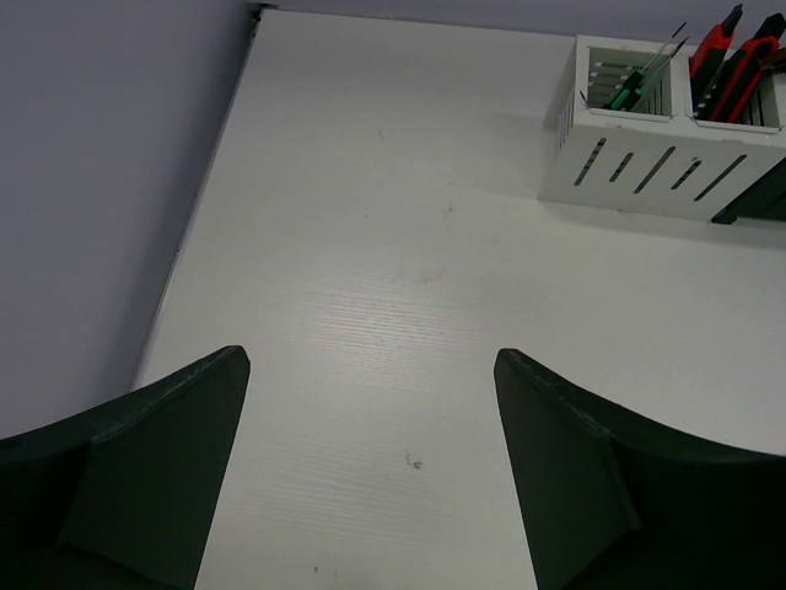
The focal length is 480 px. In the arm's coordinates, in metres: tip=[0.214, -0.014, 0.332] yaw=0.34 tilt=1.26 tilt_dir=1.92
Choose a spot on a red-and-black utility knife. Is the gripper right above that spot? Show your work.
Red-and-black utility knife: at (705, 62)
Going straight down, the gripper lands at: (392, 449)
Offset right in the picture ≈ 0.277 m
Offset up in the picture ≈ 0.310 m
Picture right, in the arm's axes = (cos(yaw), sin(yaw)) = (cos(0.34), sin(0.34)) = (0.943, 0.333)
Picture up, in the arm's axes = (-sin(yaw), cos(yaw)) = (-0.333, 0.943)
Move = offset right × picture right + offset up × picture up = 0.277 × (0.943, 0.333) + 0.310 × (-0.333, 0.943) = (0.158, 0.385) m
New position = tip + move = (0.214, -0.014) + (0.158, 0.385) = (0.372, 0.371) m
Length of the move = √(0.158² + 0.385²) = 0.416 m
Lined up (within 0.02 m)? 0.416 ≥ 0.02, so no
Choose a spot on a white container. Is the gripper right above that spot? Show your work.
White container: at (656, 160)
Going straight down, the gripper lands at: (392, 449)
Offset right in the picture ≈ 0.250 m
Offset up in the picture ≈ 0.250 m
Picture right, in the arm's axes = (cos(yaw), sin(yaw)) = (cos(0.34), sin(0.34)) = (0.943, 0.333)
Picture up, in the arm's axes = (-sin(yaw), cos(yaw)) = (-0.333, 0.943)
Move = offset right × picture right + offset up × picture up = 0.250 × (0.943, 0.333) + 0.250 × (-0.333, 0.943) = (0.152, 0.319) m
New position = tip + move = (0.214, -0.014) + (0.152, 0.319) = (0.366, 0.305) m
Length of the move = √(0.152² + 0.319²) = 0.353 m
Lined up (within 0.02 m)? 0.353 ≥ 0.02, so no
